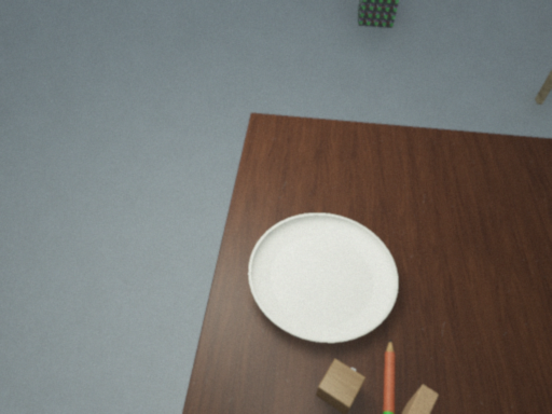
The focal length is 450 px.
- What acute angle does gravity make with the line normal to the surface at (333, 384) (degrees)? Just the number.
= 0
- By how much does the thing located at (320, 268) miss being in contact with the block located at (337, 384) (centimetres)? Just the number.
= 3.2
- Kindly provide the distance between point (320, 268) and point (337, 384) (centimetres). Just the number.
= 22.2
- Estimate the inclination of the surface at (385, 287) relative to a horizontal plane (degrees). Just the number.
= 23
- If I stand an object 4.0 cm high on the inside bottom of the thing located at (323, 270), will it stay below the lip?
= no
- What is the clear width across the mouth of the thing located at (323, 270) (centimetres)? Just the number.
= 25.5
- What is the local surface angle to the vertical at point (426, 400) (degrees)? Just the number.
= 90
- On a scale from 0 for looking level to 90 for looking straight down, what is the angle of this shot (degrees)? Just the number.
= 50
